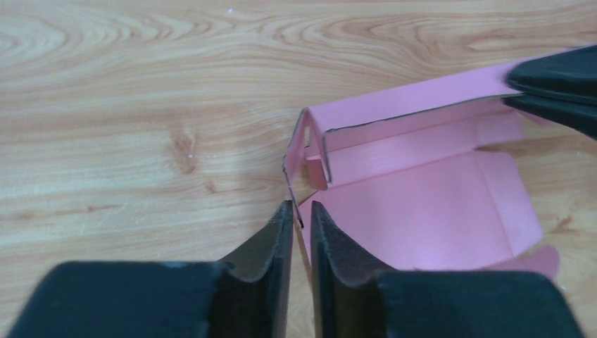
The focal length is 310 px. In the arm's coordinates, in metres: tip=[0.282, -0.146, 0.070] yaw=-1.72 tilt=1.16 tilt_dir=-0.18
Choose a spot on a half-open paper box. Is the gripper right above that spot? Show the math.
Half-open paper box: pixel (422, 195)
Spot straight below the gripper: (293, 220)
Offset right in the image ~ 0.090 m
Offset up in the image ~ 0.020 m
Image right, in the arm's axes = (cos(yaw), sin(yaw)) = (cos(-1.72), sin(-1.72)) = (-0.149, -0.989)
Image up, in the arm's axes = (-sin(yaw), cos(yaw)) = (0.989, -0.149)
Move = offset right * image right + offset up * image up = 0.090 * (-0.149, -0.989) + 0.020 * (0.989, -0.149) = (0.006, -0.092) m
New position = tip + move = (0.282, -0.146) + (0.006, -0.092) = (0.288, -0.238) m
Distance to move = sqrt(0.006**2 + (-0.092)**2) = 0.092 m
Lined up (within 0.02 m)? 0.092 >= 0.02, so no
